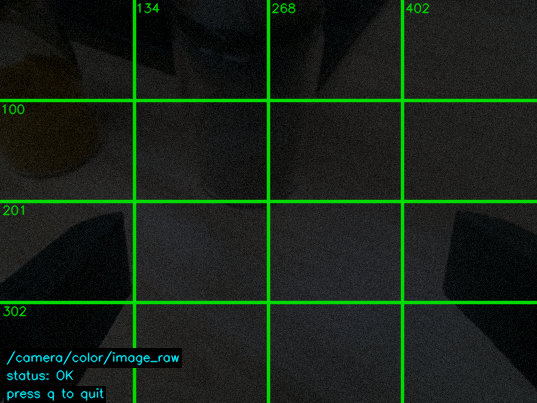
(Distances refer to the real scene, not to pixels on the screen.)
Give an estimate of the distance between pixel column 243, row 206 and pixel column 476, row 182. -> ~140 mm
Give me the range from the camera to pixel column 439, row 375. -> ~158 mm
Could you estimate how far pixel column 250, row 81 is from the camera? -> ~151 mm
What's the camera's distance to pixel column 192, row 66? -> ~154 mm
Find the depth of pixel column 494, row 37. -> ~326 mm
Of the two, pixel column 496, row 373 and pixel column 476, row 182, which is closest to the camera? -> pixel column 496, row 373
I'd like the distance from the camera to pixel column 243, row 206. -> ~205 mm
